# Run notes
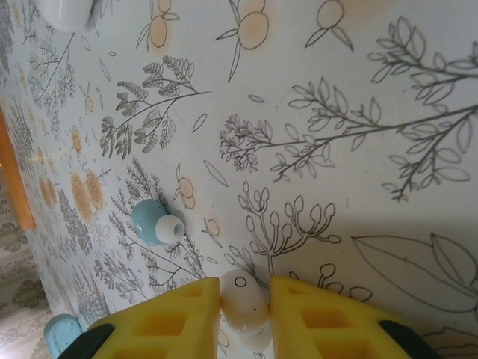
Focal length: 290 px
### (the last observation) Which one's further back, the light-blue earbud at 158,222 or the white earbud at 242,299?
the light-blue earbud

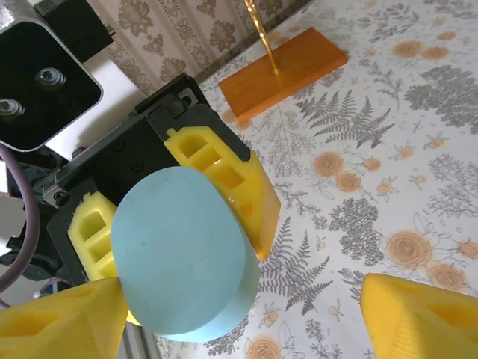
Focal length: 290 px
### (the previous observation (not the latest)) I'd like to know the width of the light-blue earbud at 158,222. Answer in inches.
0.6 inches

